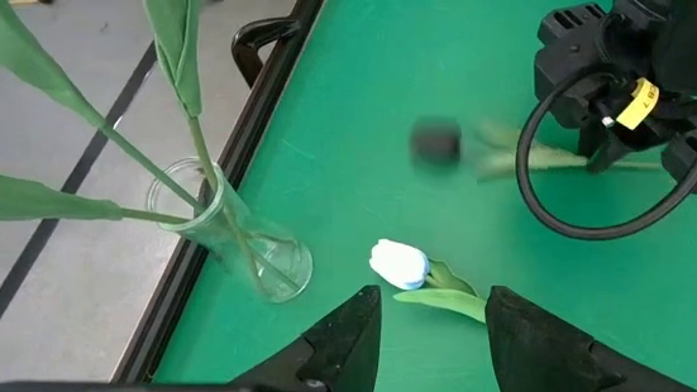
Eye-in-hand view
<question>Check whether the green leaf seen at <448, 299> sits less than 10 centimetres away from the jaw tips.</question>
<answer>no</answer>
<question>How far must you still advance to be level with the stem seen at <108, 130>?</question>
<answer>approx. 12.1 centimetres</answer>
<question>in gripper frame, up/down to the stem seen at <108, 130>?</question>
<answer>3.3 centimetres up</answer>
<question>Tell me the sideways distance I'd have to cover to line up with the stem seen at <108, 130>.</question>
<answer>16.3 centimetres to the left</answer>
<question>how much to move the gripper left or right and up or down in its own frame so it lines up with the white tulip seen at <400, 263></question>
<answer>1.0 centimetres to the left / 8.0 centimetres down</answer>
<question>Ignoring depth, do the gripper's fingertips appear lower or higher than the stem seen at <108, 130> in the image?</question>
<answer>lower</answer>
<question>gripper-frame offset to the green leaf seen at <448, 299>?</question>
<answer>2.6 centimetres to the right / 9.8 centimetres down / 17.8 centimetres forward</answer>
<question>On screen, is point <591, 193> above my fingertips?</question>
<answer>yes</answer>
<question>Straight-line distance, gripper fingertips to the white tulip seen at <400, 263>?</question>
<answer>approx. 21.8 centimetres</answer>
